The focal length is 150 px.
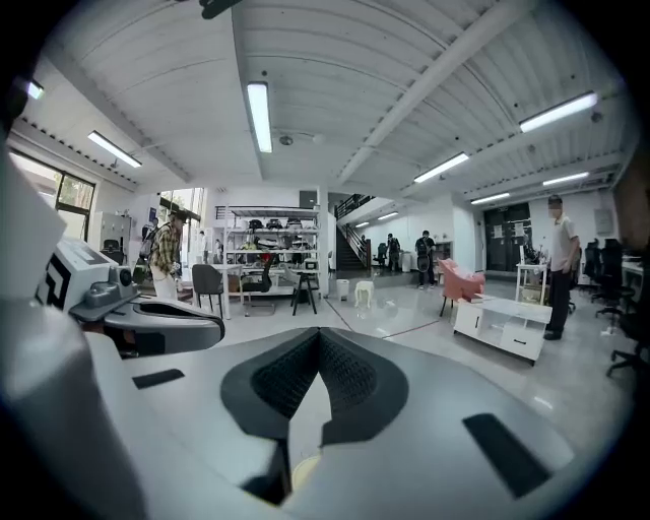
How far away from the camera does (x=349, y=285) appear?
3884 mm

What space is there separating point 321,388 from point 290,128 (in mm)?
3180

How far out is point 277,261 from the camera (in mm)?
3230

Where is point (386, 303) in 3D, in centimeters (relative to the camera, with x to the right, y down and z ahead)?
(123.2, 93.1, 276.3)

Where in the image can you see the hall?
(558, 265)

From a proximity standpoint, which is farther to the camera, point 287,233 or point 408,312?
point 287,233

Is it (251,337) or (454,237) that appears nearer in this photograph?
(251,337)

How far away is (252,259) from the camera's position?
3.232m

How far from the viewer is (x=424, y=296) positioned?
3.044m

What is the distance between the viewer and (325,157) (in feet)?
9.345

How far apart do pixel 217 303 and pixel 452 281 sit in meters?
4.017

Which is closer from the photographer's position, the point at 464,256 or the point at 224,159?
the point at 224,159

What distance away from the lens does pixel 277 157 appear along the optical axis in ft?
9.097

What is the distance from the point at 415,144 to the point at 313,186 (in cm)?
240.9

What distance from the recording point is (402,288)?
3.827m

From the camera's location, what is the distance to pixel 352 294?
353.7cm

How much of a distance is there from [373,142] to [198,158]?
10.969ft

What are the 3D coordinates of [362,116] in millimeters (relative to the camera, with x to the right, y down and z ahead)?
(565, -1987, 1714)
